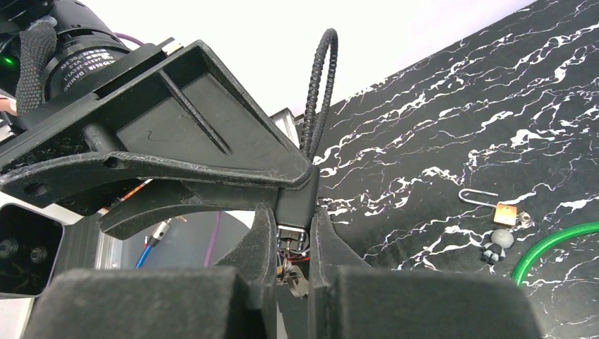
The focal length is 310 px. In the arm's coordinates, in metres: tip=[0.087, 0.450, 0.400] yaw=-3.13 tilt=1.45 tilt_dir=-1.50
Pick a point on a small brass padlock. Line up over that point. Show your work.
Small brass padlock: at (506, 211)
Where the gripper would land: (296, 211)
Offset right in the picture ≈ 0.176 m
Offset up in the picture ≈ 0.124 m
Picture right, in the arm's axes = (cos(yaw), sin(yaw)) = (cos(-3.13), sin(-3.13)) = (-1.000, -0.012)
Picture up, in the arm's axes = (-sin(yaw), cos(yaw)) = (0.012, -1.000)
Move = offset right * picture right + offset up * picture up = 0.176 * (-1.000, -0.012) + 0.124 * (0.012, -1.000) = (-0.175, -0.126) m
Target = tip + move = (0.087, 0.450) + (-0.175, -0.126) = (-0.088, 0.324) m
Distance to move = sqrt((-0.175)^2 + (-0.126)^2) = 0.216 m
Lined up before moving (within 0.02 m)? 0.216 >= 0.02, so no
